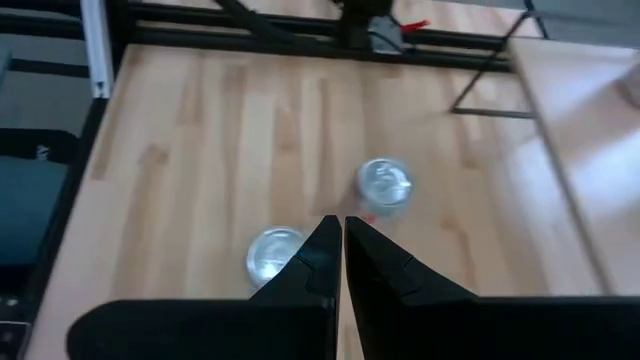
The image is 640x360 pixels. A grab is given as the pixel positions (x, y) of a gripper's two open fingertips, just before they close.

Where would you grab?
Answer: [[346, 174], [408, 218]]

